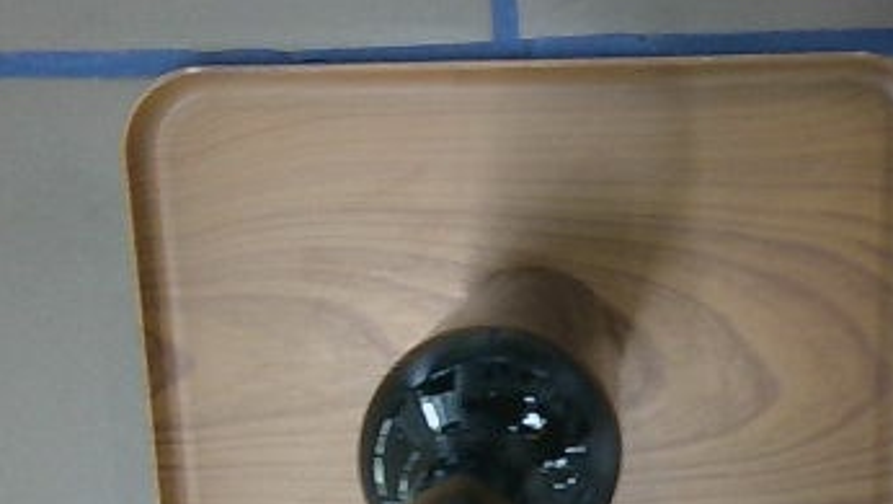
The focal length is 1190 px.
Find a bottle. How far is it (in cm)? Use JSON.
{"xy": [491, 430], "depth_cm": 30.5}
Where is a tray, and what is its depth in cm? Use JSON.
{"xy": [744, 202], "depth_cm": 46.4}
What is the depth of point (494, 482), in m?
0.283
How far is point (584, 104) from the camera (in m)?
0.458
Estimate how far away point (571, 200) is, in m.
0.465
